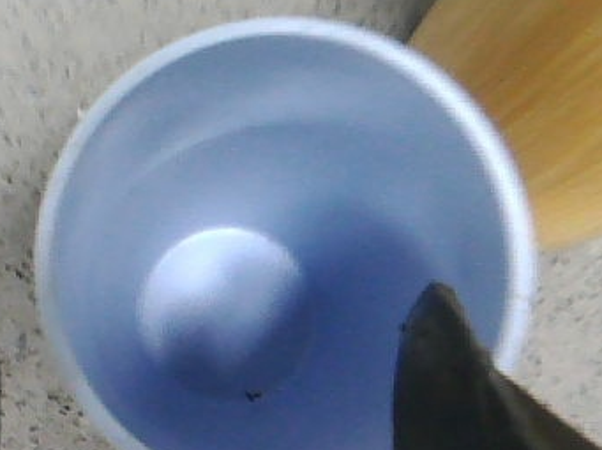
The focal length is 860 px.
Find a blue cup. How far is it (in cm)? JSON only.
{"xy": [262, 195], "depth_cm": 21.8}
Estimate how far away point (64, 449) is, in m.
0.23
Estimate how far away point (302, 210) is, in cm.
21.6
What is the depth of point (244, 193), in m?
0.22
